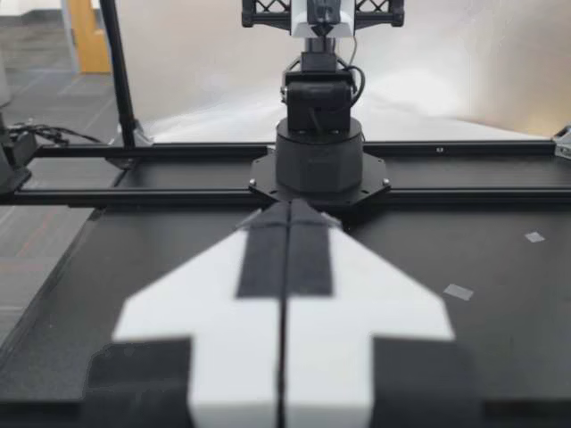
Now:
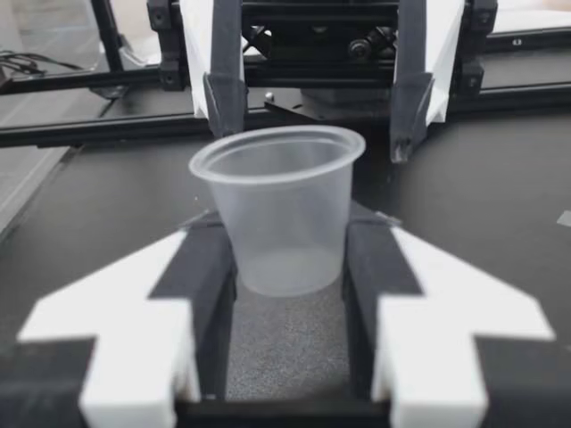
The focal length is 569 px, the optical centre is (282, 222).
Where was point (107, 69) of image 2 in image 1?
[122, 145]
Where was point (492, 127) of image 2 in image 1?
[413, 217]
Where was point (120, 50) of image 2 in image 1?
[134, 131]
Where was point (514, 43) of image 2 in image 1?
[437, 150]
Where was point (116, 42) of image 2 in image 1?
[131, 125]
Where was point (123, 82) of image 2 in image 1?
[132, 155]
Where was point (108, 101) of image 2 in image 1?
[122, 170]
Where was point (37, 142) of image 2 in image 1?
[68, 202]
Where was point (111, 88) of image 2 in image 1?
[124, 160]
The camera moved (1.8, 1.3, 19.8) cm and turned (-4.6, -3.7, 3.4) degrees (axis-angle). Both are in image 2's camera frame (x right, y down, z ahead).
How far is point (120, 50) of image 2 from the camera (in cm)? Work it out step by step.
Match in image 1: (134, 131)
Lens distortion: small
Without the rotation = (134, 131) rotated by (4.6, 3.7, -3.4) degrees = (164, 93)
Shift in x = 164 - 120 = 44 px
Pixels from centre = 164 - 282 = -118 px
Depth = (focal length * move right - pixels from centre * move ahead) / shift = (569 * 1.8 - (-118) * 19.8) / 44 = (1024.2 - (-2336.4)) / 44 = 3360.6 / 44 = 76.4 cm
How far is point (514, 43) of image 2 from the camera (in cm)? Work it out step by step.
Match in image 1: (437, 150)
Lens distortion: small
Without the rotation = (437, 150) rotated by (4.6, 3.7, -3.4) degrees = (474, 91)
Shift in y = 91 - 43 = 48 px
Pixels from centre = 91 - 222 = -131 px
Depth = (focal length * move down - pixels from centre * move ahead) / shift = (569 * 1.3 - (-131) * 19.8) / 48 = (739.7 - (-2593.8)) / 48 = 3333.5 / 48 = 69.4 cm
